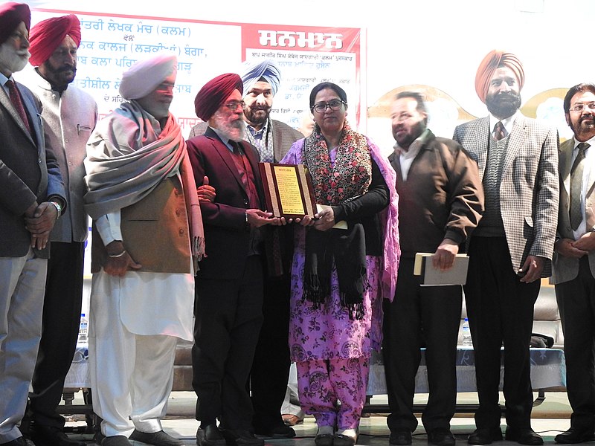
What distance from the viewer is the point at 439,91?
711 cm

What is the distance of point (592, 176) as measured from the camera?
4.38m

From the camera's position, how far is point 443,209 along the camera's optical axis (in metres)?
4.21

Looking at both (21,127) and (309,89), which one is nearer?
(21,127)

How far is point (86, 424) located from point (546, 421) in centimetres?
297

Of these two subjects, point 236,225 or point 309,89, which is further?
point 309,89

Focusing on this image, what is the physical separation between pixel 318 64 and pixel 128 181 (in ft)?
11.9

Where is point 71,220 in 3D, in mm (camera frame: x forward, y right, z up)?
(3754, -1084, 12)

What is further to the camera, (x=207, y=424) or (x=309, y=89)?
(x=309, y=89)

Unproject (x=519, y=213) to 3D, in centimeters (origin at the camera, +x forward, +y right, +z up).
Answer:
(422, 119, 5)

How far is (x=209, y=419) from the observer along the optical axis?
148 inches

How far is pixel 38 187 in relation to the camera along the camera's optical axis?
3.48 metres

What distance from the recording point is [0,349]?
3.38 metres

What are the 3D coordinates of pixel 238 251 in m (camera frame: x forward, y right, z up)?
(3.84, -0.29, -0.14)

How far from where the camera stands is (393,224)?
4.11m

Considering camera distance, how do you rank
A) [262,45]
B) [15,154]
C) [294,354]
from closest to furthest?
[15,154] → [294,354] → [262,45]

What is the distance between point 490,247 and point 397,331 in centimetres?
69

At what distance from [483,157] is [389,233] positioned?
2.42 feet

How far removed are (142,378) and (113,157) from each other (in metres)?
1.07

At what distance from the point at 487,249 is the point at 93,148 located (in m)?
2.14

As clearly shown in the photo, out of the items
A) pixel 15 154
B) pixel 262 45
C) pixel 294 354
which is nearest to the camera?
pixel 15 154

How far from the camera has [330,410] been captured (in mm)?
4031

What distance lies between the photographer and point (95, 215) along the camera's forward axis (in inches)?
143
